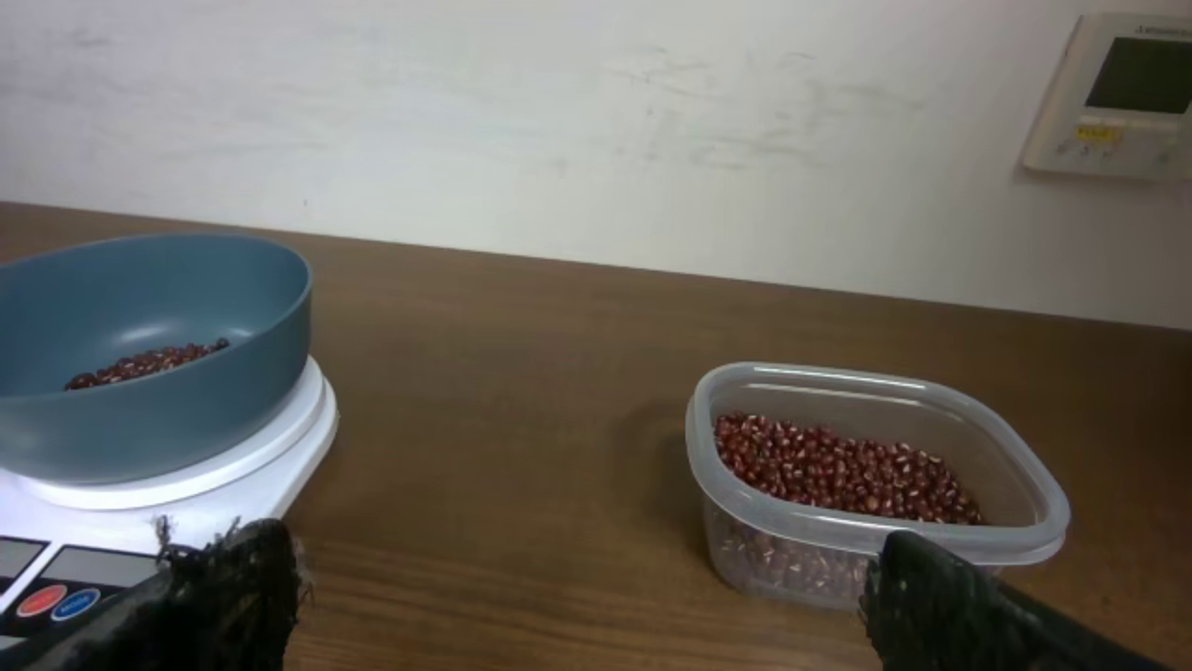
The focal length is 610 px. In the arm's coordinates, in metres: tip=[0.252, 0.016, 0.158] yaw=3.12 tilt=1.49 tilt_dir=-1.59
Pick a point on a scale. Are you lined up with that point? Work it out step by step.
Scale: at (81, 548)
Going straight down, the gripper lands: below the picture
Gap right in the picture ≈ -0.213 m
Gap up in the picture ≈ 0.113 m
Picture right, in the arm's axes = (cos(yaw), sin(yaw)) = (cos(3.12), sin(3.12)) = (-1.000, 0.022)
Picture up, in the arm's axes = (-sin(yaw), cos(yaw)) = (-0.022, -1.000)
Move = gap right × picture right + gap up × picture up = -0.213 × (-1.000, 0.022) + 0.113 × (-0.022, -1.000) = (0.211, -0.118) m
Goal = tip + move = (0.252, 0.016) + (0.211, -0.118) = (0.463, -0.102) m
Length of the move = √(0.211² + (-0.118)²) = 0.242 m
Lined up (within 0.02 m)? 0.242 ≥ 0.02, so no
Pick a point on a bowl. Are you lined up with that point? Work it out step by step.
Bowl: at (114, 299)
Going straight down, the gripper lands: below the picture
Gap right in the picture ≈ -0.273 m
Gap up in the picture ≈ 0.244 m
Picture right, in the arm's axes = (cos(yaw), sin(yaw)) = (cos(3.12), sin(3.12)) = (-1.000, 0.022)
Picture up, in the arm's axes = (-sin(yaw), cos(yaw)) = (-0.022, -1.000)
Move = gap right × picture right + gap up × picture up = -0.273 × (-1.000, 0.022) + 0.244 × (-0.022, -1.000) = (0.268, -0.250) m
Goal = tip + move = (0.252, 0.016) + (0.268, -0.250) = (0.520, -0.234) m
Length of the move = √(0.268² + (-0.250)²) = 0.367 m
Lined up (within 0.02 m)? 0.367 ≥ 0.02, so no
